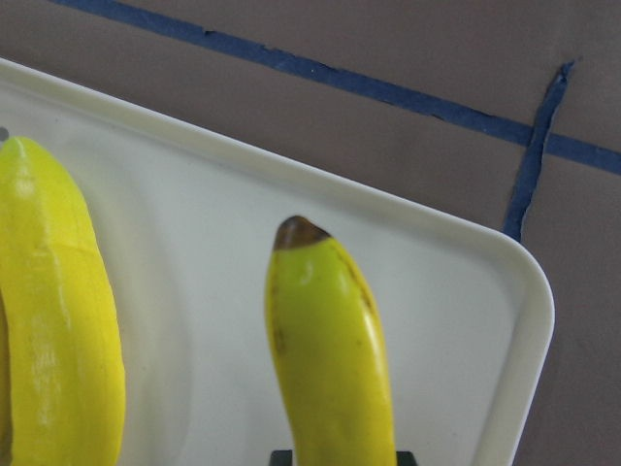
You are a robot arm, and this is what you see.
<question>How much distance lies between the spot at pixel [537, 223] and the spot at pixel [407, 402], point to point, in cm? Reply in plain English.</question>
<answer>Close to 9.7 cm.</answer>
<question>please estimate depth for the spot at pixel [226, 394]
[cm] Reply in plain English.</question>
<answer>The spot at pixel [226, 394] sits about 19.7 cm away.</answer>
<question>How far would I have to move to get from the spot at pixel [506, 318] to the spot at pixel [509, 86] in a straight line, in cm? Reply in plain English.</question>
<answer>roughly 10.6 cm</answer>
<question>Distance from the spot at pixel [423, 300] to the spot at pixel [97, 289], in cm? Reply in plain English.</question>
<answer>Best guess: 13.7 cm.</answer>
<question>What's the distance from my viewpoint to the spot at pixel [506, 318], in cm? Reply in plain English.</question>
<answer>The camera is 19.2 cm from the spot at pixel [506, 318].</answer>
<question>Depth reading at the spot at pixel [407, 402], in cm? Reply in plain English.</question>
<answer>19.1 cm or so.</answer>
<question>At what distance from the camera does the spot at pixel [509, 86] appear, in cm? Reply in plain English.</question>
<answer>It's roughly 20.8 cm from the lens.</answer>
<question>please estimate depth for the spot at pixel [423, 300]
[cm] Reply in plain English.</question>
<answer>It's about 19.6 cm away.</answer>
